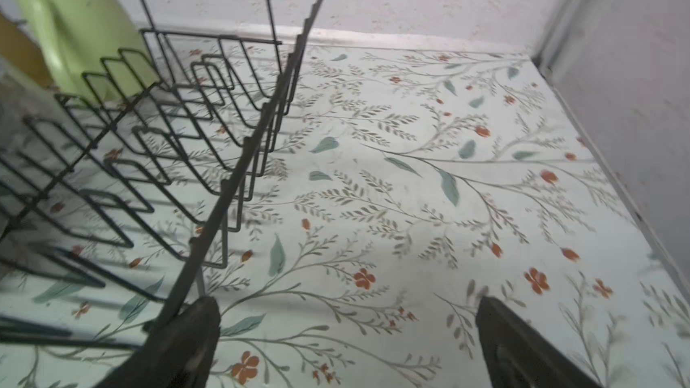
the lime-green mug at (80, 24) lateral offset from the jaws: 22cm to the left
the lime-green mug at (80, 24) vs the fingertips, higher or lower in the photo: higher
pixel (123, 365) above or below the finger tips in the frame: below
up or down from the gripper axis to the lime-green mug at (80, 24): up
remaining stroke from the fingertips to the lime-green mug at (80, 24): 18cm
